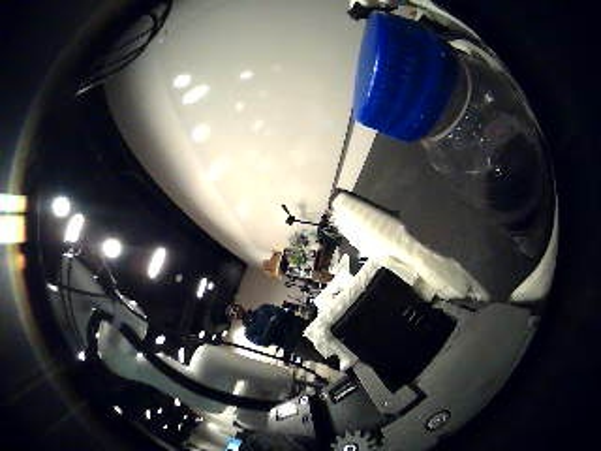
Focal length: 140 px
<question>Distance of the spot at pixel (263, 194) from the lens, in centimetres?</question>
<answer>~144.5 cm.</answer>
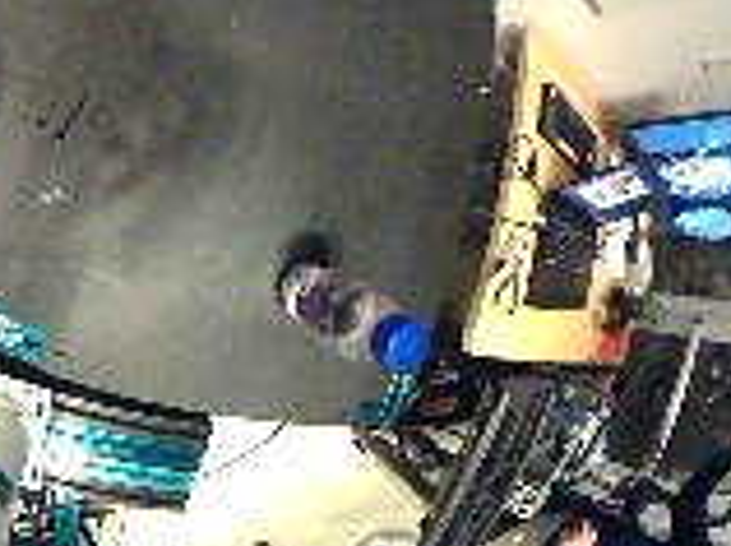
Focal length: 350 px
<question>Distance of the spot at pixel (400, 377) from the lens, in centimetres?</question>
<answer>~56.3 cm.</answer>
